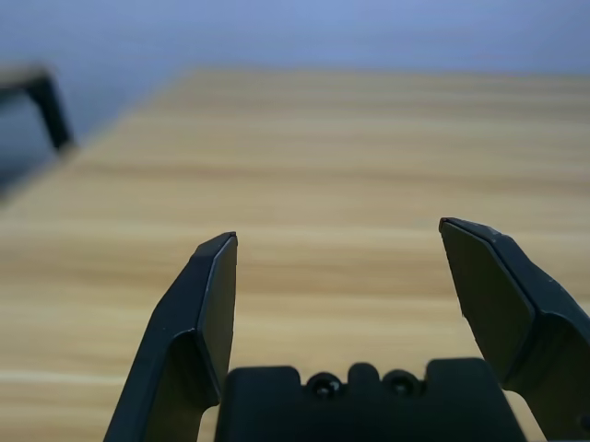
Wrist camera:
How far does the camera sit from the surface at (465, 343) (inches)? It's 10.2 inches away.
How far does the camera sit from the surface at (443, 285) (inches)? It's 12.1 inches away.
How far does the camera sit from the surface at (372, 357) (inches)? It's 9.8 inches away.
